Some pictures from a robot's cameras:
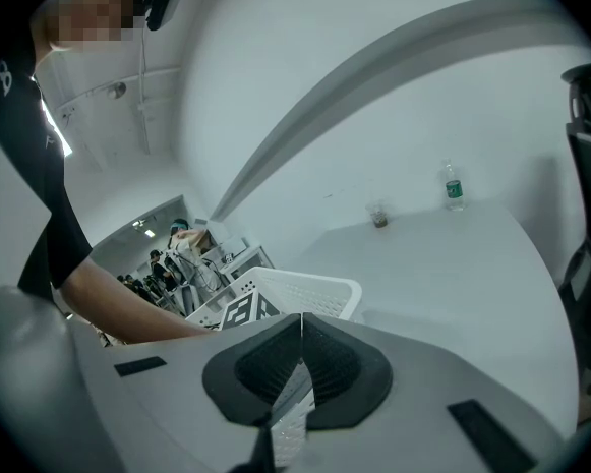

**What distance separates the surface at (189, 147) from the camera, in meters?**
1.64

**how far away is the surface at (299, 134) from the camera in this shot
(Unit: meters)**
0.85

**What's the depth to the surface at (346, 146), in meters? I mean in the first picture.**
0.72

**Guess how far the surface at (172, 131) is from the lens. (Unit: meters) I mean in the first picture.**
1.80

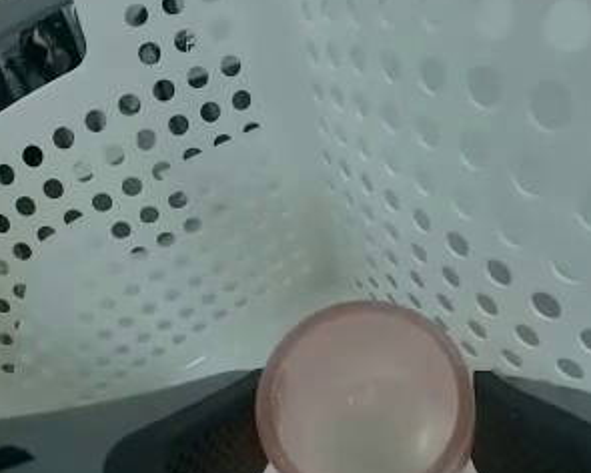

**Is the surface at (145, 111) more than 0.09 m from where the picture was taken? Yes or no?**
Yes

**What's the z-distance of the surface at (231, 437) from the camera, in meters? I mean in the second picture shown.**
0.07

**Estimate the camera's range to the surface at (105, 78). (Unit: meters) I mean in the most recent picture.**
0.11

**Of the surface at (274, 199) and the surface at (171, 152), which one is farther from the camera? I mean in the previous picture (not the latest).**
surface at (171, 152)

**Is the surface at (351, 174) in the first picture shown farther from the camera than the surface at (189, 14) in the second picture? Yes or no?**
Yes

